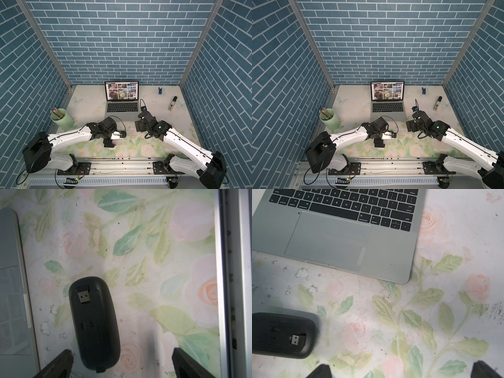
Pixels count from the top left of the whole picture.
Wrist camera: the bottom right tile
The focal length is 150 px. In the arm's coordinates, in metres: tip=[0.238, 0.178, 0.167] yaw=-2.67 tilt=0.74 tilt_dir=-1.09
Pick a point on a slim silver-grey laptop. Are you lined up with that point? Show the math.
Slim silver-grey laptop: at (389, 252)
Where the gripper would land if lowered straight down: (398, 342)
Offset right in the image ≈ -0.017 m
Offset up in the image ≈ 0.143 m
Image right, in the arm's axes = (cos(yaw), sin(yaw)) = (cos(-2.67), sin(-2.67)) = (-0.891, -0.454)
Image up, in the arm's axes = (-sin(yaw), cos(yaw)) = (0.454, -0.891)
Move = offset right × image right + offset up × image up = -0.017 × (-0.891, -0.454) + 0.143 × (0.454, -0.891) = (0.080, -0.120) m
New position = tip + move = (0.238, 0.178) + (0.080, -0.120) = (0.318, 0.058) m
Length of the move = √(0.080² + (-0.120)²) = 0.144 m
Lined up (within 0.02 m)? 0.144 ≥ 0.02, so no
